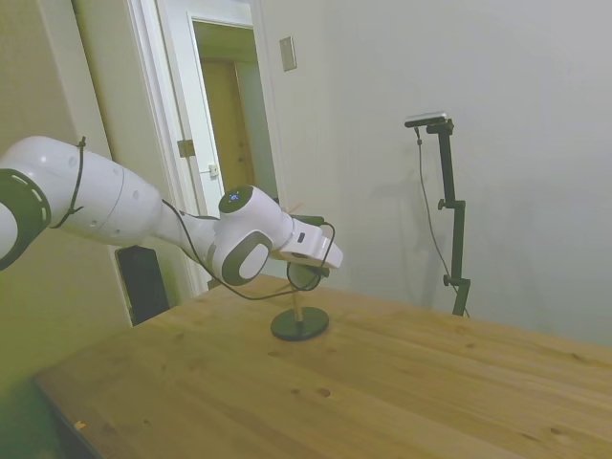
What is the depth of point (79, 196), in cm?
45.1
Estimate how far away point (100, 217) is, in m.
0.474
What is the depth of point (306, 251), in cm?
72.5
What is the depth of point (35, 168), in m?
0.421
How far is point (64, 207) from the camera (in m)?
0.445
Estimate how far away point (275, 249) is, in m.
0.733
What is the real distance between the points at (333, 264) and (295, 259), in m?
0.100
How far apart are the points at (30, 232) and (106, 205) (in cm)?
10.2
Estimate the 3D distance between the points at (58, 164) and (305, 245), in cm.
42.3
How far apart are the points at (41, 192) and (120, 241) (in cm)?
12.1
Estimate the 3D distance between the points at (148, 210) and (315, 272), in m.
0.473
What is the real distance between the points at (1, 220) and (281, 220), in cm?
43.1
